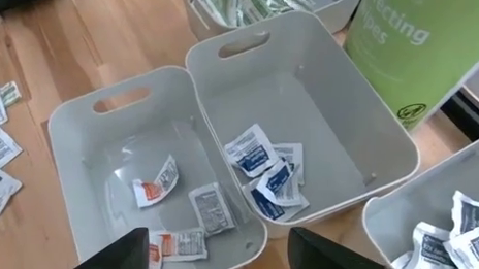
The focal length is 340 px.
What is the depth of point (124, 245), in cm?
8.9
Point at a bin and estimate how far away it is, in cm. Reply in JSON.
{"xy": [290, 86], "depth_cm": 38.6}
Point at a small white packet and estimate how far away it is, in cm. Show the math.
Location: (212, 211)
Endpoints: (196, 214), (225, 203)
Apparent size = √((225 − 196)² + (214 − 203)²) = 31 px
True size ≈ 3.0 cm
Depth = focal length × true size ÷ apparent size = 340 × 3.0 ÷ 31 = 32.9 cm
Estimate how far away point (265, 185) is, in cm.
32.0
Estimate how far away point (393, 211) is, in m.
0.317
